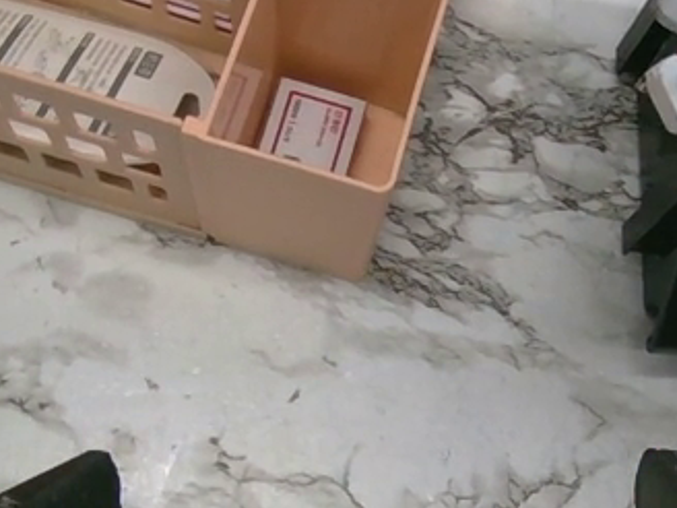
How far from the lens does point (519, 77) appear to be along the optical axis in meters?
0.42

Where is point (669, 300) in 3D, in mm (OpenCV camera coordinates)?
(126, 17, 330)

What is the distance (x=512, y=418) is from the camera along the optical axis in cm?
35.8

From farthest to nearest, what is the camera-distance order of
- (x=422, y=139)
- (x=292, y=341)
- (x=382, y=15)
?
1. (x=422, y=139)
2. (x=292, y=341)
3. (x=382, y=15)

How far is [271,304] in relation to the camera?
0.37 metres

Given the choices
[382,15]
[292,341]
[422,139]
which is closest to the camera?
[382,15]

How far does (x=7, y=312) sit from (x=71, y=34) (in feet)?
0.39

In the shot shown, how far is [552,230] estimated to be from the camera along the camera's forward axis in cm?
39.0

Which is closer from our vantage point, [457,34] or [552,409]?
[552,409]

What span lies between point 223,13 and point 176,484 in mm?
188

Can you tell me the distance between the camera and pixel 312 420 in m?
0.35

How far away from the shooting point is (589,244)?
1.274 ft

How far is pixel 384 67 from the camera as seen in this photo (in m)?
0.37

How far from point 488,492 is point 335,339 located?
0.09 m

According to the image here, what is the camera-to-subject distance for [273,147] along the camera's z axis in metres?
0.38

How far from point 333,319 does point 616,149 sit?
15.4 cm

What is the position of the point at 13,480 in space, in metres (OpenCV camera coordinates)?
(-0.121, 0.085, 0.337)

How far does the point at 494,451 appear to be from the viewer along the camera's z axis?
35.2 centimetres

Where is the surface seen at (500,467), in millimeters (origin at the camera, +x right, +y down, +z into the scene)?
(66, 86, 350)

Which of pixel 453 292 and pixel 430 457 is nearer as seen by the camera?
pixel 430 457

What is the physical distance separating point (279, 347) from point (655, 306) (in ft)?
0.51
